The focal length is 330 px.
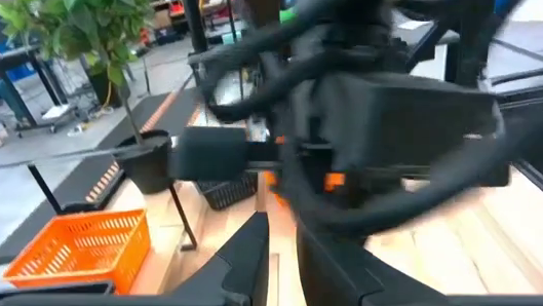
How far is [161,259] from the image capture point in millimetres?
425

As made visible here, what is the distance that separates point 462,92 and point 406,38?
3.042ft

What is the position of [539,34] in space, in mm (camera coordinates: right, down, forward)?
(2514, -1111, 3305)

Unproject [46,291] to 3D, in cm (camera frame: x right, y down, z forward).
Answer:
(-23.9, 14.6, 33.0)

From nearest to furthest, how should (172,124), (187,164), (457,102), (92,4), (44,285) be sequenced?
(457,102) → (187,164) → (44,285) → (92,4) → (172,124)

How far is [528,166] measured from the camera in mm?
506

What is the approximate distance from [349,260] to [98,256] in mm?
489

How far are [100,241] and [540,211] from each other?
59.1cm

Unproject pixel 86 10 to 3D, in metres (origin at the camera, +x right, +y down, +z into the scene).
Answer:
(-0.266, -0.205, 0.470)

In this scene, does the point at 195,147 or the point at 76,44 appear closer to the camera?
the point at 195,147

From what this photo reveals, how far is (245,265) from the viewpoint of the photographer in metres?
0.068

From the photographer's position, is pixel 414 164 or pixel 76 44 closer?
pixel 414 164

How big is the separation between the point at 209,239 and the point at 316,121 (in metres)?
0.387

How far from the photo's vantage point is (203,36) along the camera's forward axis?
40.74 inches

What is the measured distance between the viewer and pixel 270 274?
0.425m

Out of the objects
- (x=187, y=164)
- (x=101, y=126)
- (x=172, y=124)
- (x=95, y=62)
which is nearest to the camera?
(x=187, y=164)

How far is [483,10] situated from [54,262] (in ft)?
2.473

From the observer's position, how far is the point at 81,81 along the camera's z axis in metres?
4.081

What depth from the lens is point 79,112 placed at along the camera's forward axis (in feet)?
12.838

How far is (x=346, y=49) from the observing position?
16.5 cm

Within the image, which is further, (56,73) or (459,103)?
(56,73)

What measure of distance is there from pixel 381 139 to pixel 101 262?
0.465 metres

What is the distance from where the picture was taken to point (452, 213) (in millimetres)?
462
